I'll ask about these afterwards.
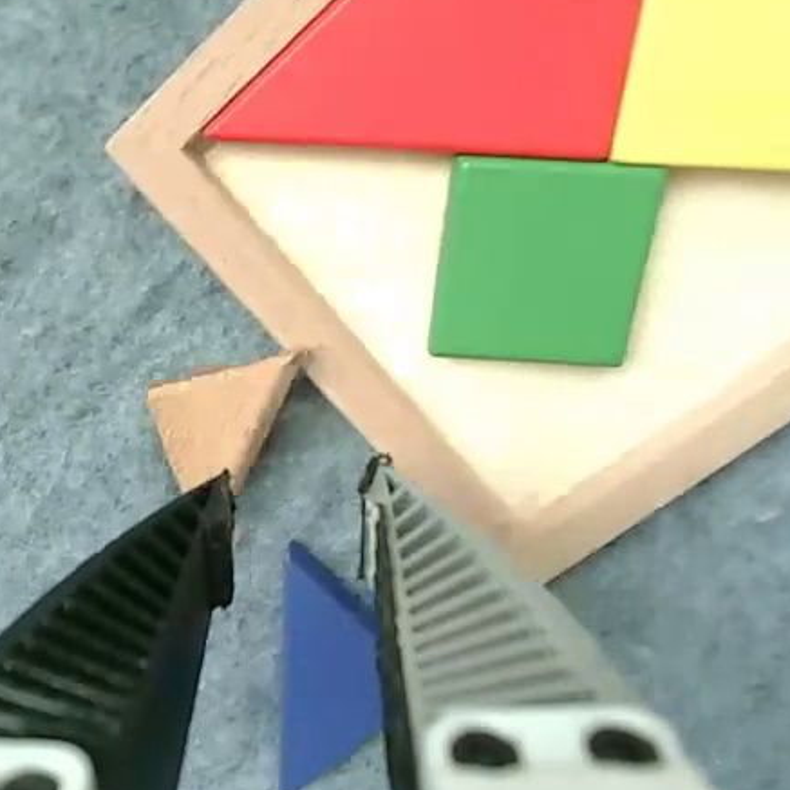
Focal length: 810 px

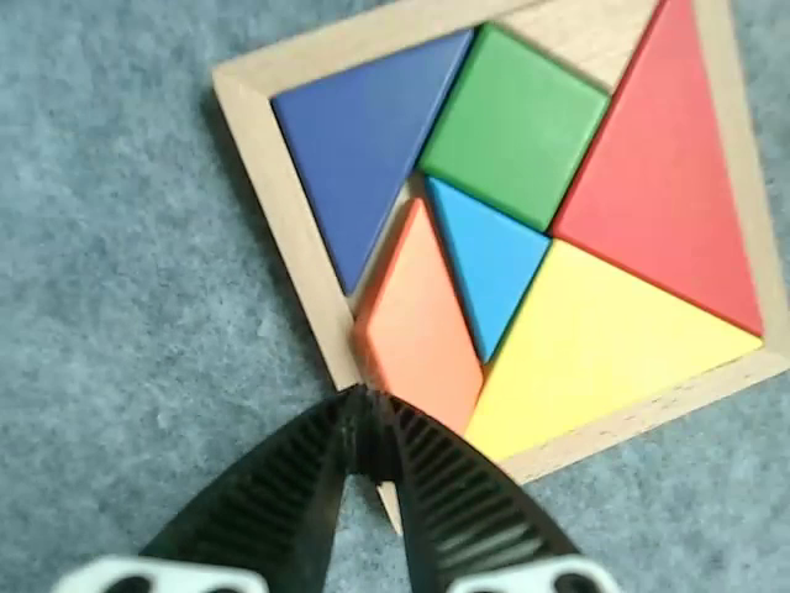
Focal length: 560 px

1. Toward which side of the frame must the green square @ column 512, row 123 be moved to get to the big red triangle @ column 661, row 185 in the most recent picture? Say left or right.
right
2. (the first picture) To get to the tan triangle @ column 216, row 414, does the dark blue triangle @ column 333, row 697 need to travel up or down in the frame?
up
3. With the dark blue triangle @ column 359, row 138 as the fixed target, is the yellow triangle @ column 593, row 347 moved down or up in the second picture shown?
up
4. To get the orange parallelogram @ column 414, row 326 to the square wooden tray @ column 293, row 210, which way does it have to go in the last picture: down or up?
up
